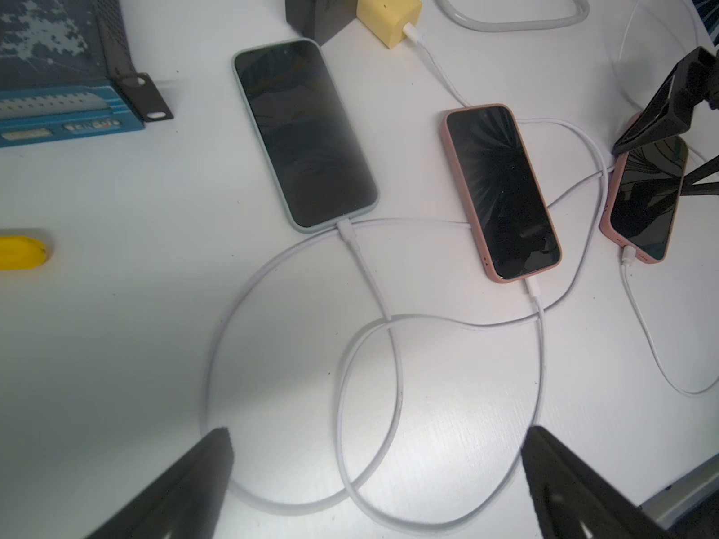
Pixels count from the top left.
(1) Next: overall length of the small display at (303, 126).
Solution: approximately 14.6 centimetres
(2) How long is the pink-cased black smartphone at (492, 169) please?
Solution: approximately 15.0 centimetres
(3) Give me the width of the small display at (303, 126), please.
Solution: approximately 6.9 centimetres
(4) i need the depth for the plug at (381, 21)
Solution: approximately 26.6 centimetres
